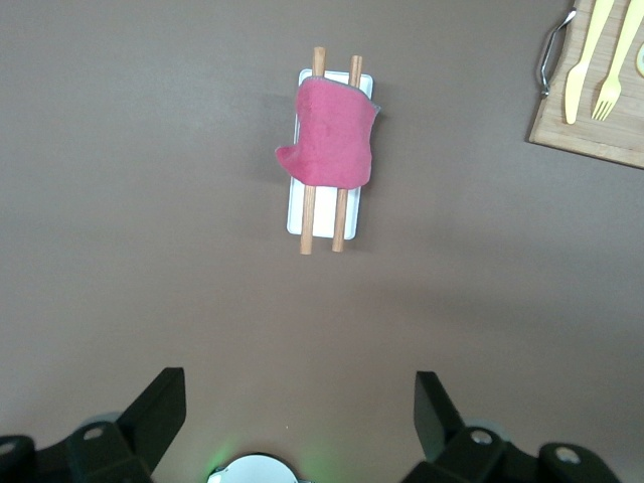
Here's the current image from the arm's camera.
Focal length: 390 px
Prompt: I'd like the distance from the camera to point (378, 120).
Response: ~57.3 centimetres

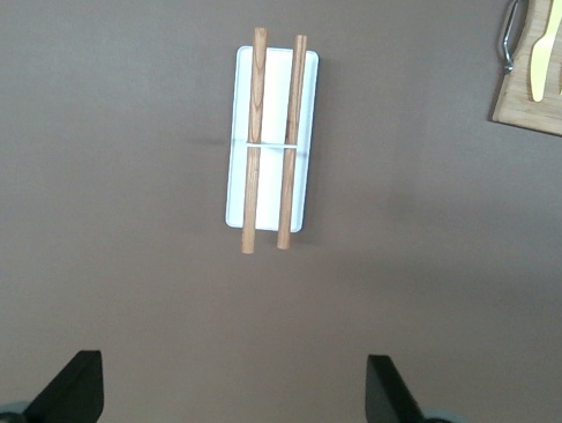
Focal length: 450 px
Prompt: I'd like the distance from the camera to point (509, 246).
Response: ~63.2 centimetres

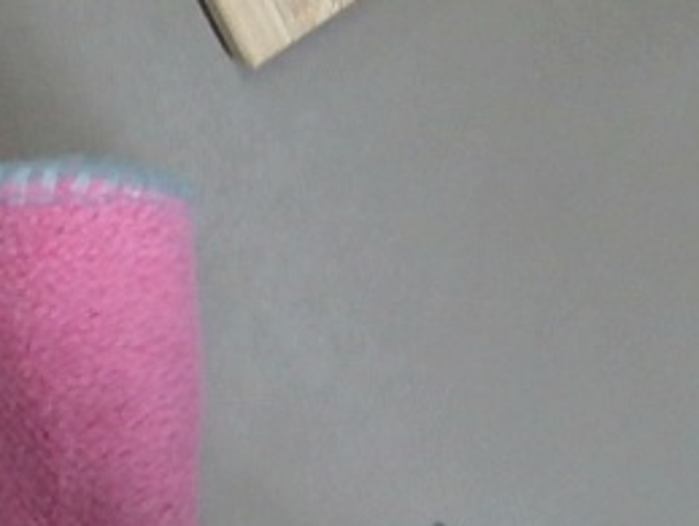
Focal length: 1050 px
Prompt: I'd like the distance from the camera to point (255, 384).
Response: ~45.5 centimetres

